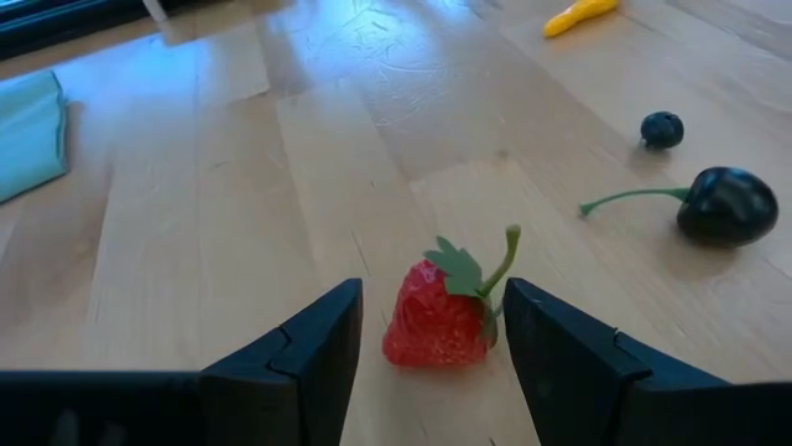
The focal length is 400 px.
**left or right of the gripper, the small dark berry? Answer in a sentence.**
The small dark berry is positioned to the gripper's right.

**left or right of the gripper, the green stem located at (677, 192)? Answer in a sentence.**
The green stem located at (677, 192) is positioned to the gripper's right.

**Give me the fingertip distance to the red toy strawberry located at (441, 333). I need it in centimeters. Answer in a sentence.**
The gap from the gripper tips to the red toy strawberry is around 1.2 cm.

**Please tell me if, in the camera image, the end effector must shift up or down to be aimed at the small dark berry. Answer in a sentence.**
For pointing at the small dark berry, the required shift in the wrist image is up.

**Measured only along the gripper's pointing direction, how far away from the fingertips is the green stem located at (677, 192)? I need it in centimeters. Answer in a sentence.**
In the gripper's forward direction, the gap from the tips to the green stem located at (677, 192) measures 4.7 cm.

